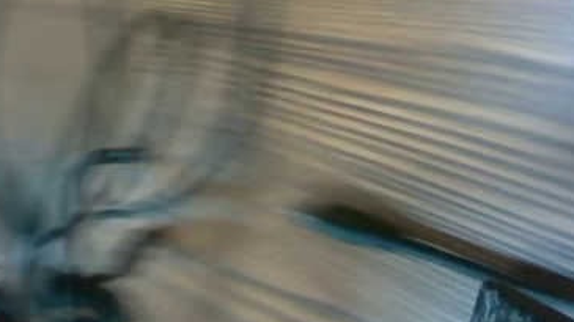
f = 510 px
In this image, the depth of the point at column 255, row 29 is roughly 18.5 centimeters.
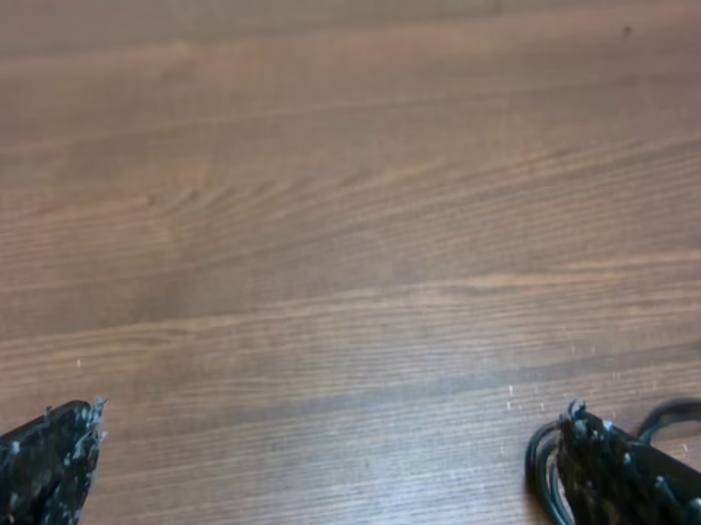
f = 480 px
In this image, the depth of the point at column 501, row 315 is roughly 32.3 centimeters.
